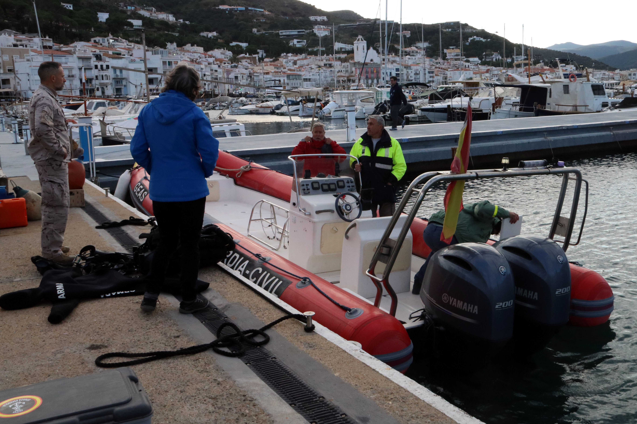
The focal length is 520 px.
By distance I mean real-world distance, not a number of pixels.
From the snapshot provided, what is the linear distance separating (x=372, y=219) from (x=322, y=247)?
2.11 ft

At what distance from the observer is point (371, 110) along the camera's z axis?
34237 mm

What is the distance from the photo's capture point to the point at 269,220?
602 cm

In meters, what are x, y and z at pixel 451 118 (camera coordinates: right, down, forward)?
(6.79, -4.78, 26.37)

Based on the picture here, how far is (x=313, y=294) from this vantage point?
3722mm

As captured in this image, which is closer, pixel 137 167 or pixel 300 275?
pixel 300 275

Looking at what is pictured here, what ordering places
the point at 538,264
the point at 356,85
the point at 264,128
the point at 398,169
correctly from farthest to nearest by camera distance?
1. the point at 356,85
2. the point at 264,128
3. the point at 398,169
4. the point at 538,264

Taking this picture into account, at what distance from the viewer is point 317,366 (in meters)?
2.53

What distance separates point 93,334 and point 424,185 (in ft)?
6.74

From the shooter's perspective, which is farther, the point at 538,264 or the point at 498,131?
the point at 498,131

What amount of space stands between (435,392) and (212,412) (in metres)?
2.04

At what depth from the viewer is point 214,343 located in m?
2.68

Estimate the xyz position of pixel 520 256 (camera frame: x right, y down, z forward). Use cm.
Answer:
(137, 30, 352)

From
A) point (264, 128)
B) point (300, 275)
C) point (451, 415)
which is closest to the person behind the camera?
point (451, 415)

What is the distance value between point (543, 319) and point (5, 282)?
3703 millimetres

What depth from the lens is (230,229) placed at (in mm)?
5023

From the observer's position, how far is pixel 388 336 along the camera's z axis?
10.8 feet

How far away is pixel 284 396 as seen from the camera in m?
2.26

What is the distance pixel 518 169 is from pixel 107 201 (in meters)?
5.19

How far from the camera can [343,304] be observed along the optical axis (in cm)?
351

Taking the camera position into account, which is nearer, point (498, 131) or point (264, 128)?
point (498, 131)

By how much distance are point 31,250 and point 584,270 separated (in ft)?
15.4

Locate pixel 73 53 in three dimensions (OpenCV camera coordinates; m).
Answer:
(-32.84, -21.25, 69.02)
